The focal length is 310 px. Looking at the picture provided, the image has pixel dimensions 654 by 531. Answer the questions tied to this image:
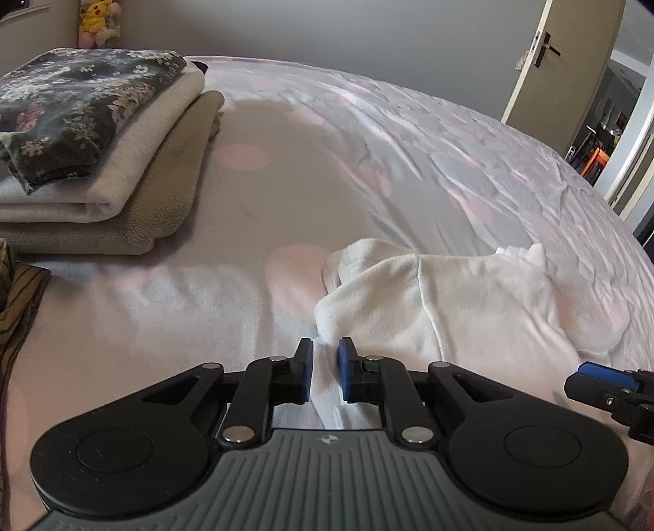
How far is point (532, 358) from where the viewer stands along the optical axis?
19.1 cm

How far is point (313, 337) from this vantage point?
8.00 inches

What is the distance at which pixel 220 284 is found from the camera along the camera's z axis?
212 mm

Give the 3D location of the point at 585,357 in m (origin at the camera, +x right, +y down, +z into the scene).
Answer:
(0.279, 0.092, 0.235)

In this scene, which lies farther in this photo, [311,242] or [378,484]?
[311,242]

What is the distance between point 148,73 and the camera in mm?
218

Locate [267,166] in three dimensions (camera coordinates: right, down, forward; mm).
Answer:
(-69, -120, 323)

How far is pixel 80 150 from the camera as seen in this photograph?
131 mm

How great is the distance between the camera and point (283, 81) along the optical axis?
1.932ft

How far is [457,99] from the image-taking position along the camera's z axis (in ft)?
4.980

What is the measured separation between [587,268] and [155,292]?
22.24 inches

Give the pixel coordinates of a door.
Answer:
[560, 61]

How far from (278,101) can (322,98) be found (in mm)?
106

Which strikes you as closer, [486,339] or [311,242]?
[486,339]

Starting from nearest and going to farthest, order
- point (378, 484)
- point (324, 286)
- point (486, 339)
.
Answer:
point (378, 484) → point (486, 339) → point (324, 286)

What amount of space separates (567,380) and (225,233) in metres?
0.287

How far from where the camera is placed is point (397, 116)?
544 mm

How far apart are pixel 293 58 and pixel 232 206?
5.204 ft
